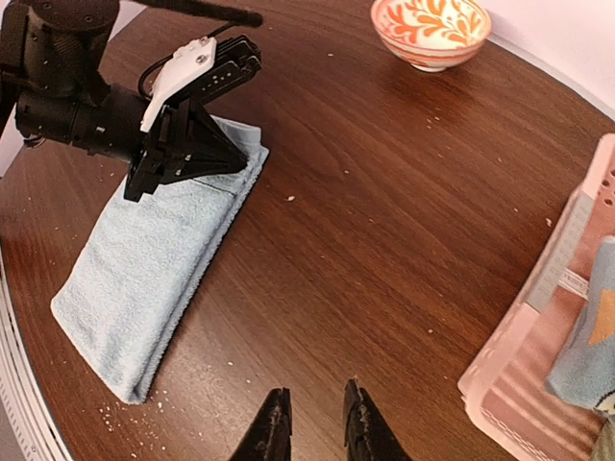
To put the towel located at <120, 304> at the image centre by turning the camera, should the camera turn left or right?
left

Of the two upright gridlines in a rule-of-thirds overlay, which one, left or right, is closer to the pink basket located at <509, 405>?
right

